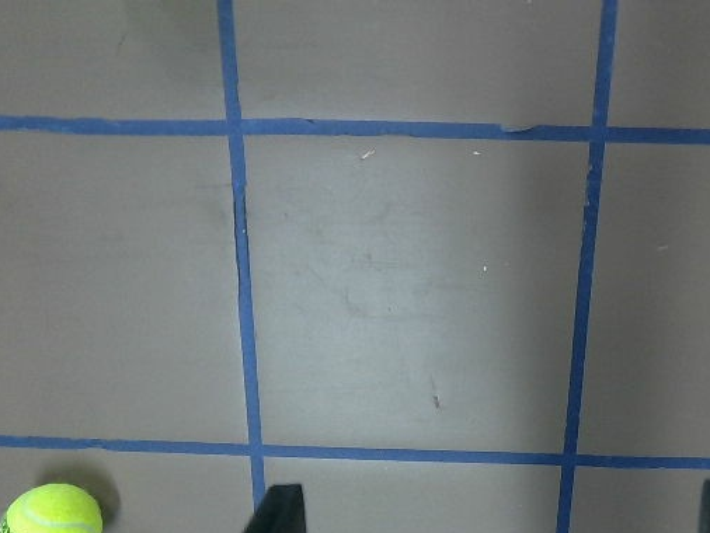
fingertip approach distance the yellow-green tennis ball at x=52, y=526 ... 27.3 cm
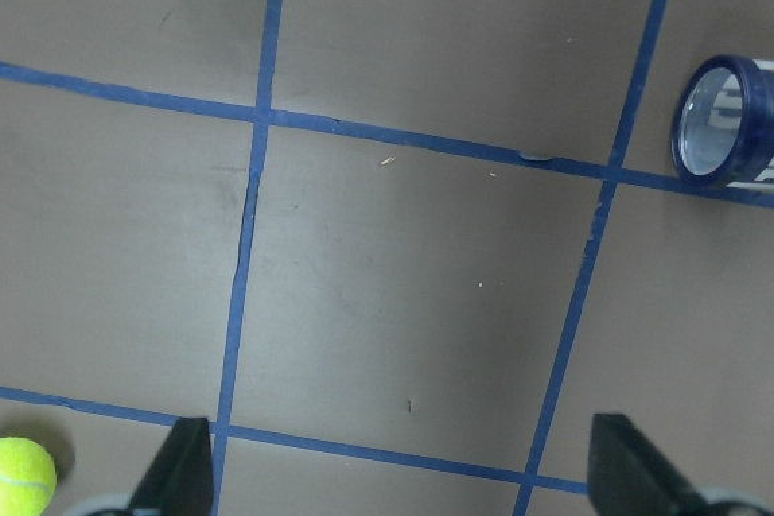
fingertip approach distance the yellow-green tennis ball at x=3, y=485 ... 24.4 cm
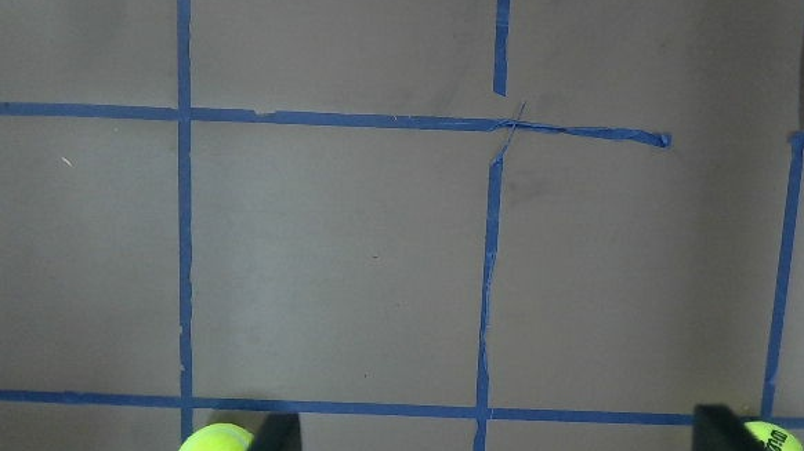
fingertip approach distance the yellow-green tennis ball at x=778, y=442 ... 32.6 cm
